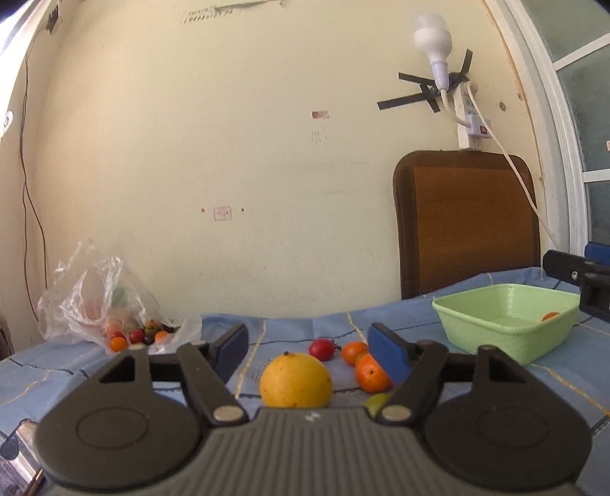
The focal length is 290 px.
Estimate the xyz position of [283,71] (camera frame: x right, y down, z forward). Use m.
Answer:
(-0.059, -0.393, 0.484)

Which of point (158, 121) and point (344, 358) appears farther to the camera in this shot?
point (158, 121)

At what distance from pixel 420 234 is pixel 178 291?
48.8cm

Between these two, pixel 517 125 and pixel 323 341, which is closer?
pixel 323 341

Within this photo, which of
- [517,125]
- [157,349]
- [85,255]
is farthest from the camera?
[517,125]

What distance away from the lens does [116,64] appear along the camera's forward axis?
44.9 cm

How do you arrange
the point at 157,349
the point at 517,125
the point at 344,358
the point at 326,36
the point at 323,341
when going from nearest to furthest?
the point at 157,349 < the point at 344,358 < the point at 323,341 < the point at 326,36 < the point at 517,125

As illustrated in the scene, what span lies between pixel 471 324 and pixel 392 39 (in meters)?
0.62

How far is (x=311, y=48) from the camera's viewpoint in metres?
0.48

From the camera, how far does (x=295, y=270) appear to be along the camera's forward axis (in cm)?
53.3

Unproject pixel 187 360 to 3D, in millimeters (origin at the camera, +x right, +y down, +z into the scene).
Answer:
(-41, 32, 84)

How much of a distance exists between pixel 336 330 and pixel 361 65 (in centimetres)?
53.0

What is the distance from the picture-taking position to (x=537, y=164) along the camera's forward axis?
0.53 metres

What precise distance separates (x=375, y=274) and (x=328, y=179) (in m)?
0.20

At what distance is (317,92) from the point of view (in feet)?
1.62

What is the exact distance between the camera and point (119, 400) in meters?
0.06

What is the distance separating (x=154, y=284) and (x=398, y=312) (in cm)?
48.3

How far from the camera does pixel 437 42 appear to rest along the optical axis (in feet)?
1.22

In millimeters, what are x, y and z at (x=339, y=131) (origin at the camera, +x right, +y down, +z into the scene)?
(53, -254, 505)

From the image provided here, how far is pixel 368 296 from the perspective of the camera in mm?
544

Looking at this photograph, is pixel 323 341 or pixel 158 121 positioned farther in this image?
pixel 158 121

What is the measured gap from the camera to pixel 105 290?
335mm

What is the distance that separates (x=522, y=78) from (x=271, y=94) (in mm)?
672
